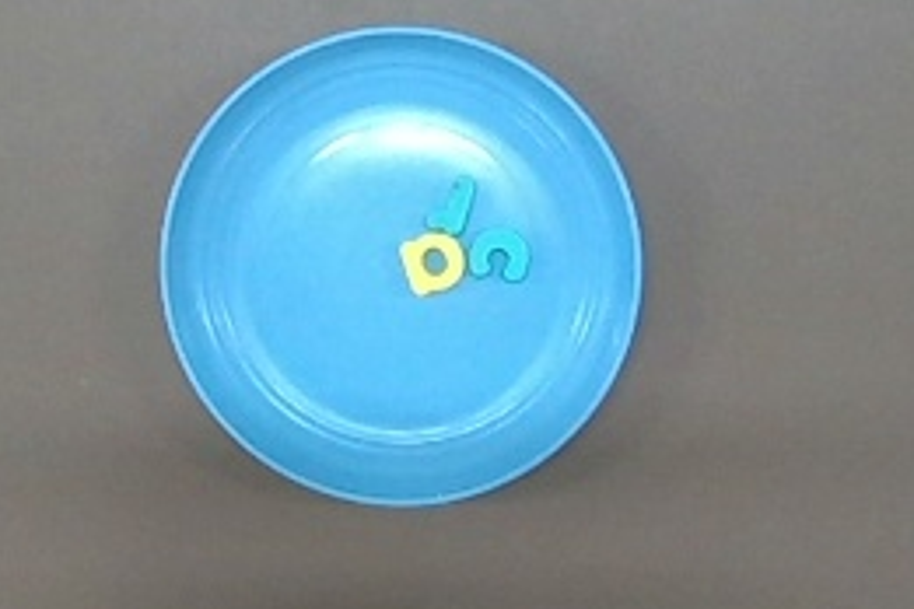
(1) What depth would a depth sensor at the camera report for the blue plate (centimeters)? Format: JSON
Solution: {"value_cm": 57.1}
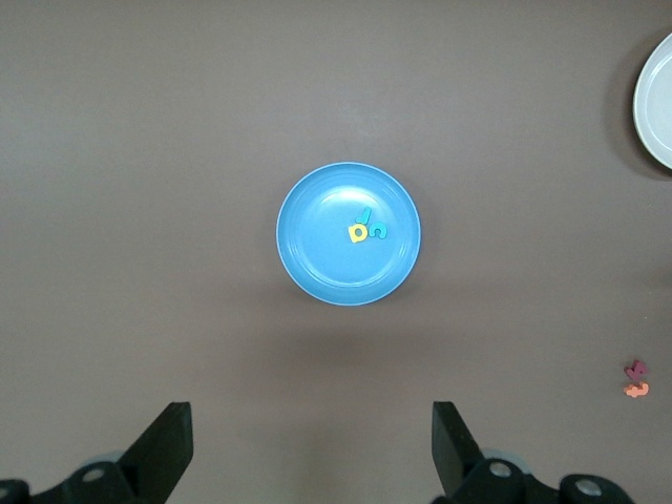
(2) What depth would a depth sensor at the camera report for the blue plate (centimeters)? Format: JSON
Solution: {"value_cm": 57.0}
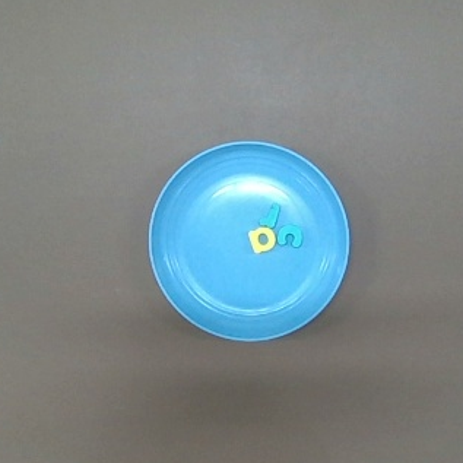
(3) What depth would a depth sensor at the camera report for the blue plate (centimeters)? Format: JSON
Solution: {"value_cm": 57.1}
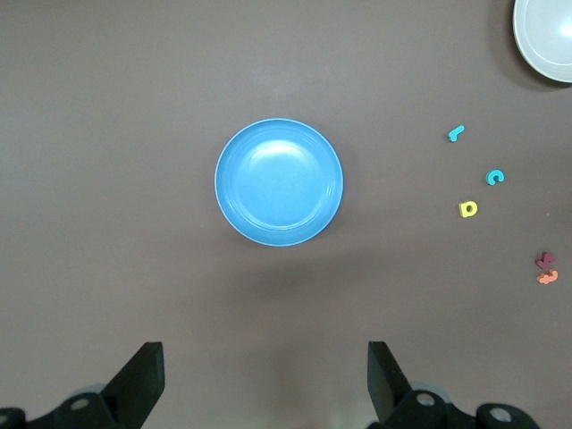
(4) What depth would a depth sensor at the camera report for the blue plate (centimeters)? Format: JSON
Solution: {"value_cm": 54.7}
